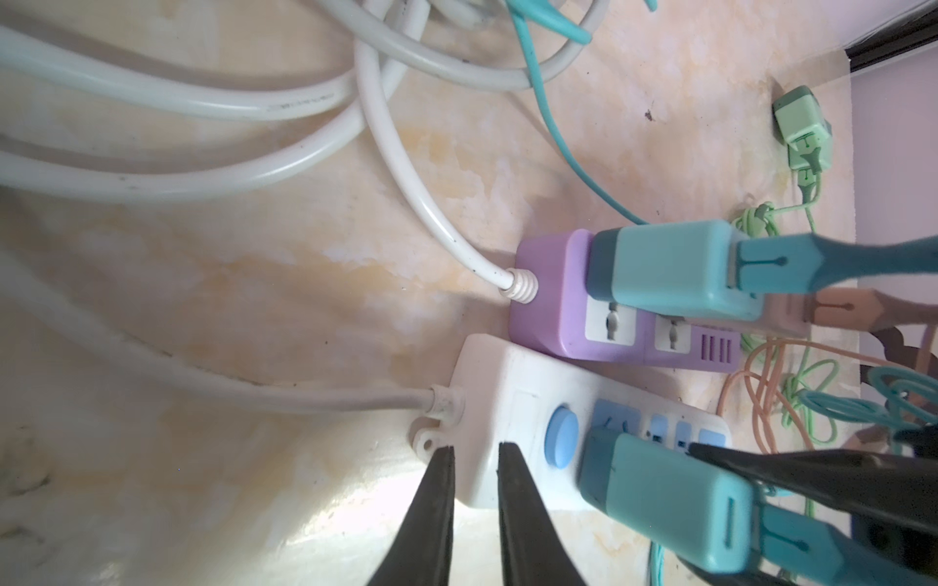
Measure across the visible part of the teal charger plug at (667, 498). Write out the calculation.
Real size ~ 2.7 cm
Edges: (651, 539), (686, 455)
Size in pixels = sqrt((686 - 651)**2 + (539 - 455)**2) = 91 px
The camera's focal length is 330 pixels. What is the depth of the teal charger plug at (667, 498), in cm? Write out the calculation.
Depth = focal length * real size / size in pixels = 330 * 2.7 / 91 = 9.8 cm
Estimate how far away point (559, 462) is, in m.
0.118
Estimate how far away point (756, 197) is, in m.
0.308
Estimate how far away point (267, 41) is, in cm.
10.1
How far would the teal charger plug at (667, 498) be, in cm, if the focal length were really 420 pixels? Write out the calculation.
Depth = focal length * real size / size in pixels = 420 * 2.7 / 91 = 12.5 cm
